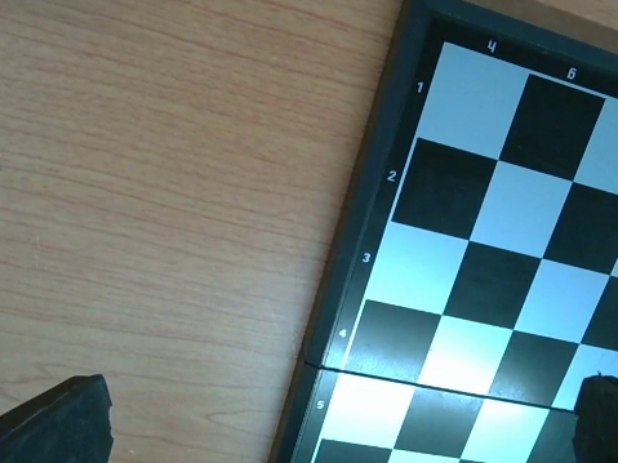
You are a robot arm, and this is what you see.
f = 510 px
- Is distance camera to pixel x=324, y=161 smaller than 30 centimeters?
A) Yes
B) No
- A) Yes
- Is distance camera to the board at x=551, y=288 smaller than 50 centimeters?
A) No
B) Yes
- B) Yes
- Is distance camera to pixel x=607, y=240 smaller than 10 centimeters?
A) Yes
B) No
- B) No
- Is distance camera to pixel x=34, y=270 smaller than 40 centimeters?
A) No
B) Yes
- B) Yes
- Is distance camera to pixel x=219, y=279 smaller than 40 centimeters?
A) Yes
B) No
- A) Yes
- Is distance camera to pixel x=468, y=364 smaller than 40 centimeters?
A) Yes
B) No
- A) Yes
